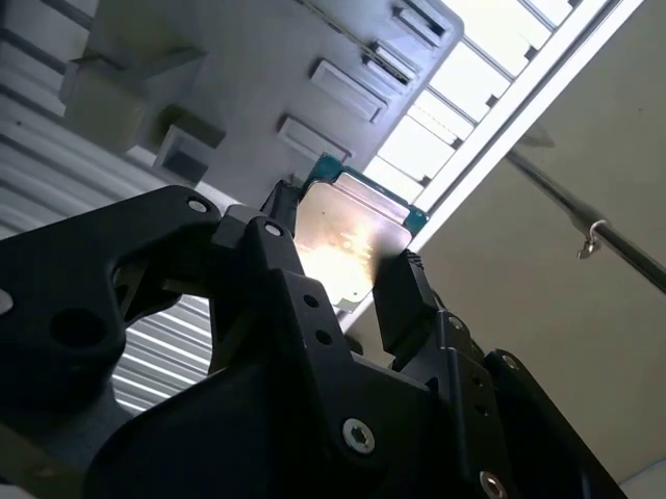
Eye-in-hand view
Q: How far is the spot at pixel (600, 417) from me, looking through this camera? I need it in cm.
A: 186.4 centimeters.
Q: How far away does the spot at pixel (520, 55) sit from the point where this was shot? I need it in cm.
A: Depth: 29.9 centimeters.
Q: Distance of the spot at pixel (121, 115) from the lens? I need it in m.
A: Approximately 0.177 meters.
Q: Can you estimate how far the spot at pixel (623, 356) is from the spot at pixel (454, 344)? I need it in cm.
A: 196.1 centimeters
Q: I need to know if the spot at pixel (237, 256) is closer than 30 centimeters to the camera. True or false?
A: true
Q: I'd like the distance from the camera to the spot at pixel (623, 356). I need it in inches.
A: Depth: 64.7 inches.
